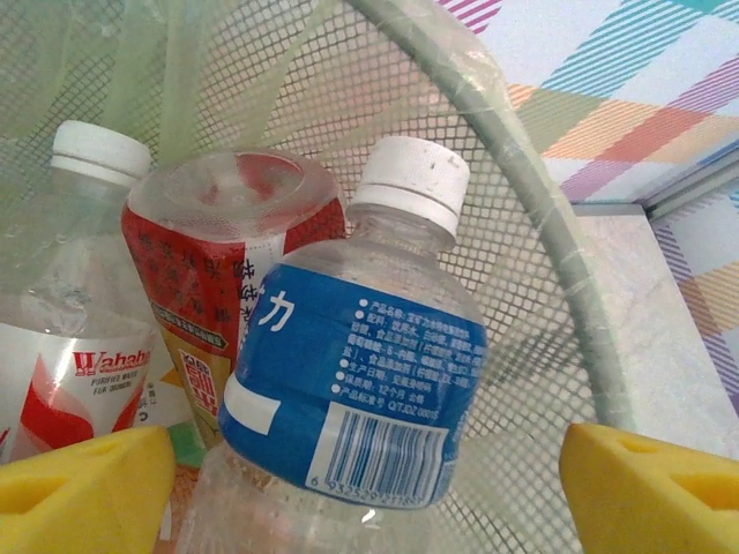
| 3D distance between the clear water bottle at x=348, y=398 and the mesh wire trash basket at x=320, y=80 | 10.3 centimetres |
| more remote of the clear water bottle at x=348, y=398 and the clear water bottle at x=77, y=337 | the clear water bottle at x=77, y=337 |
